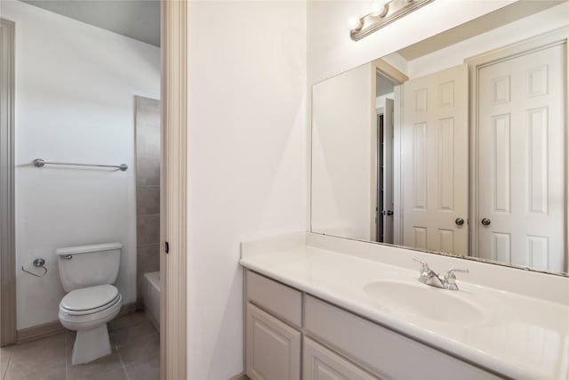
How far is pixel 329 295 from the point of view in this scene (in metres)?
0.91

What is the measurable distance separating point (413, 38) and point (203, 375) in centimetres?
190

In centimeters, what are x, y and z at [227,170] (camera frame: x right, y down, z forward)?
(-30, -10, 135)

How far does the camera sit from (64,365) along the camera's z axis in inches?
64.6

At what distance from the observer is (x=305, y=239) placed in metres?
1.70

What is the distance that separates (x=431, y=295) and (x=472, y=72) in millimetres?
898

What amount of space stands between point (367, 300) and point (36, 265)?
7.76 feet

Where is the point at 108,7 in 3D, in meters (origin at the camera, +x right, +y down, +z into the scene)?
(-1.34, -1.38, 1.97)

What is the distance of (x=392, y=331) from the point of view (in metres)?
0.77

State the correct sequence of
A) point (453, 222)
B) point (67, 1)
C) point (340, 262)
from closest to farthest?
1. point (453, 222)
2. point (340, 262)
3. point (67, 1)

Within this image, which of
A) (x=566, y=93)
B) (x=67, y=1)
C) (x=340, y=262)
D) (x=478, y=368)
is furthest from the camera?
(x=67, y=1)

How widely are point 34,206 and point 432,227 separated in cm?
262

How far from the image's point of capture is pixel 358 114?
1501 mm

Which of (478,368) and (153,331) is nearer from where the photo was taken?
(478,368)

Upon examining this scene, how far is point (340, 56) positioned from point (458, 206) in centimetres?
104

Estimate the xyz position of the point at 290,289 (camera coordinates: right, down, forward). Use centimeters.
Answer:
(2, 42, 110)

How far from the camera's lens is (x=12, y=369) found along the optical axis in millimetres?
1585

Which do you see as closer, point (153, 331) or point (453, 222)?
point (453, 222)

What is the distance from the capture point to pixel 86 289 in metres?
1.92

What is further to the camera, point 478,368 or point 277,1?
point 277,1

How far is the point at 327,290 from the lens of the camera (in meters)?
0.94

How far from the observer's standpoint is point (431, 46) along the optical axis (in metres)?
1.17

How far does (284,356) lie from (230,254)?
0.53m
